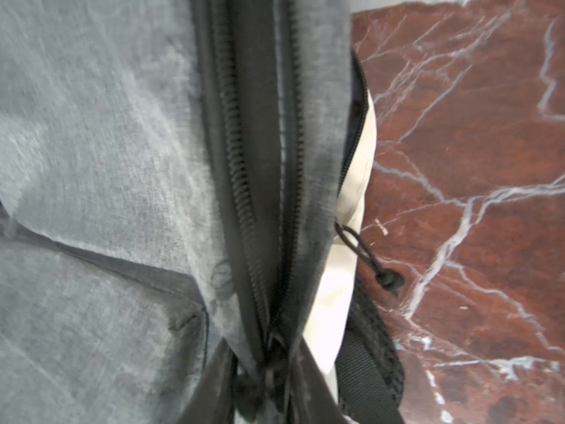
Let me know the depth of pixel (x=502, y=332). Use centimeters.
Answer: The depth is 14.9 centimeters.
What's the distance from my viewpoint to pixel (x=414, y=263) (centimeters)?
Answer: Approximately 16.5 centimeters.
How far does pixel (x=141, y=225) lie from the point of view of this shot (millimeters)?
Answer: It's 98 millimeters away.
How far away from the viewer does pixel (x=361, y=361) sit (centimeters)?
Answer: 14.6 centimeters or so.
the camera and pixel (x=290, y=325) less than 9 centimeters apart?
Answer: Yes
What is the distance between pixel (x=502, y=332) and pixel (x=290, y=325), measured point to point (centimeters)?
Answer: Approximately 14.8 centimeters.
